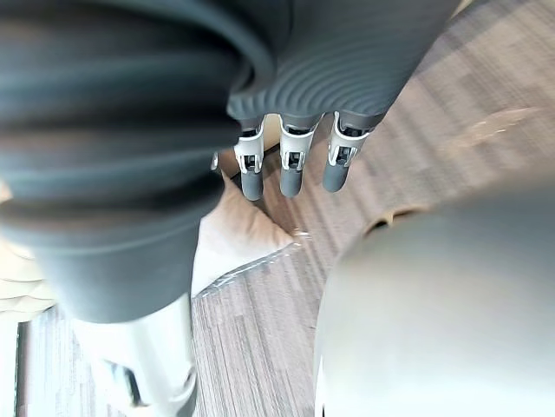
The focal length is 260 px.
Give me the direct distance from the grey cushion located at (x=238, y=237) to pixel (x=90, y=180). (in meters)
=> 0.660 meters
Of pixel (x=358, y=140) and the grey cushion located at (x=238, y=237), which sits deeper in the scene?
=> The grey cushion located at (x=238, y=237)
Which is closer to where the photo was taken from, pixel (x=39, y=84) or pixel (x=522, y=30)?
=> Pixel (x=39, y=84)
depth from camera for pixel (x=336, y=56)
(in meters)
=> 0.064 meters
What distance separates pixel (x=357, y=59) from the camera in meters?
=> 0.069 meters
